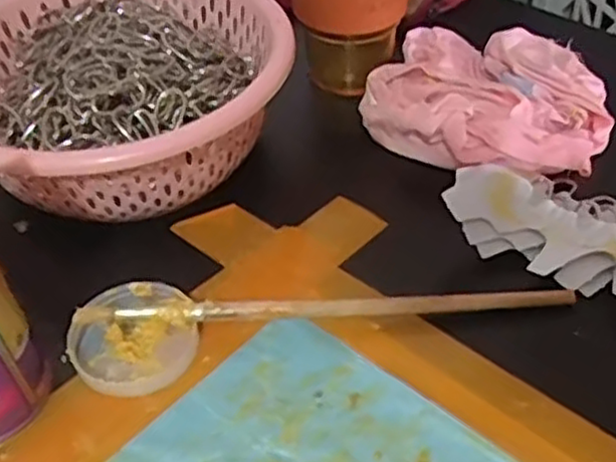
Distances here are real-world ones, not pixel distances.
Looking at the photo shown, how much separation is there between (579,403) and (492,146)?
0.166 meters

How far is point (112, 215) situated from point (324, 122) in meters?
0.192

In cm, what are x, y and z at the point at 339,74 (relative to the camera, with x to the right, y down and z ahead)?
(2.4, -12.0, 55.5)

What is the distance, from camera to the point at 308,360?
0.384 meters

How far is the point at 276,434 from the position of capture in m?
0.355

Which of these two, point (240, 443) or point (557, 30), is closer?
point (240, 443)

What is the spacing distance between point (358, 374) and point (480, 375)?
0.064m

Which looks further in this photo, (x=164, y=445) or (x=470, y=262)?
(x=470, y=262)

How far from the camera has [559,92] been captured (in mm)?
487

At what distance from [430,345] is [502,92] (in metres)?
0.183

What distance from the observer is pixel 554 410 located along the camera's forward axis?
1.164 ft

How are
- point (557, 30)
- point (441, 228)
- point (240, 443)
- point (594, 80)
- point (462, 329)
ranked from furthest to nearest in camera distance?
point (557, 30), point (594, 80), point (441, 228), point (462, 329), point (240, 443)

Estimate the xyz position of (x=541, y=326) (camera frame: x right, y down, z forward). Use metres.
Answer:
(0.127, 0.052, 0.388)

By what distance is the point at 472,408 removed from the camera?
14.15 inches

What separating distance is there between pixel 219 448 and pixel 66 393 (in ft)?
0.297

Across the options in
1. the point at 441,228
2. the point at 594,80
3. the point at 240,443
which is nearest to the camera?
the point at 240,443

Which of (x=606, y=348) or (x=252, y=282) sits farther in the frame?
(x=252, y=282)

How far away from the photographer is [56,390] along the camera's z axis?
1.263 feet

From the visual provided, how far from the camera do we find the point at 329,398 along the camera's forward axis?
367mm

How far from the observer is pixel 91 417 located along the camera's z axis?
370 mm

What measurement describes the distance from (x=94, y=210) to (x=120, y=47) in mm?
114

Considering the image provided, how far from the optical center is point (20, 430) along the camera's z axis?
1.207ft

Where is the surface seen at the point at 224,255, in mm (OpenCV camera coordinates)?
(-50, 15, 439)
